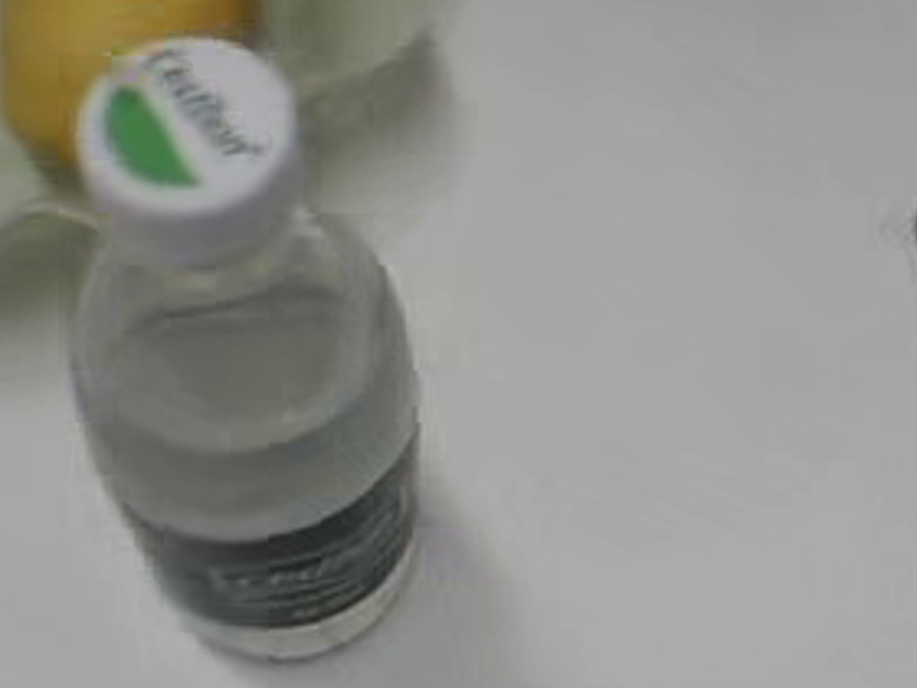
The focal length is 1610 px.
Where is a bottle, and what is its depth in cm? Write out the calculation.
Position in the image: (243, 371)
Edges: (78, 389), (399, 309)
Span in the image = sqrt((399 - 78)**2 + (389 - 309)**2) = 331 px
Physical span ~ 5.7 cm
Distance from the camera = focal length * physical span / span in the image = 1610 * 5.7 / 331 = 27.7 cm
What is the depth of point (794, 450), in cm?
40.6
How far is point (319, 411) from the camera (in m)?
0.281
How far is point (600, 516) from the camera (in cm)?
39.5
